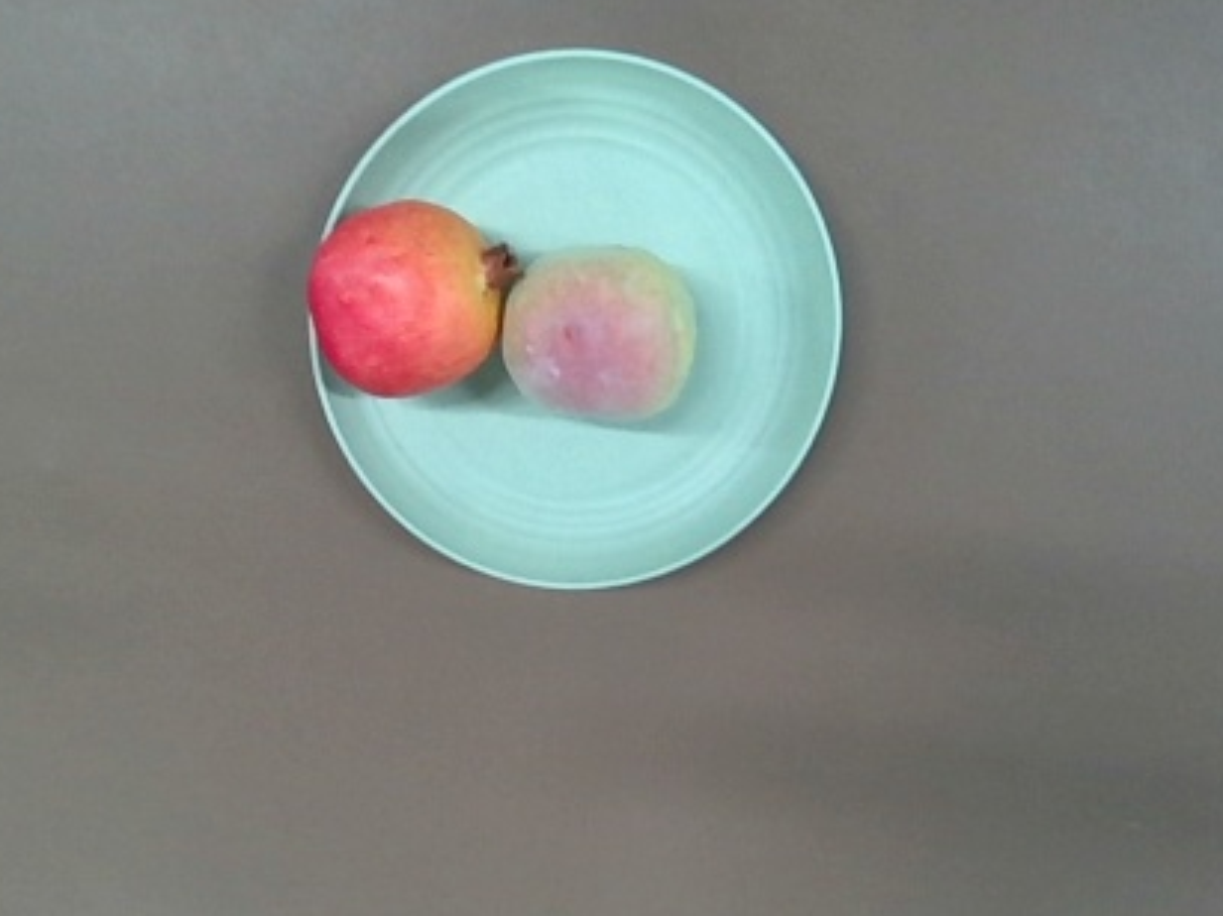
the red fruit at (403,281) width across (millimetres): 74
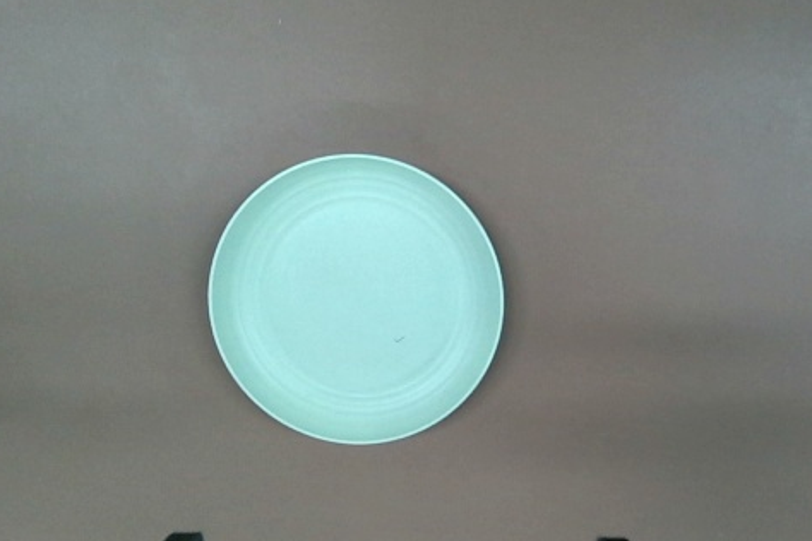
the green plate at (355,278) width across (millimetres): 226
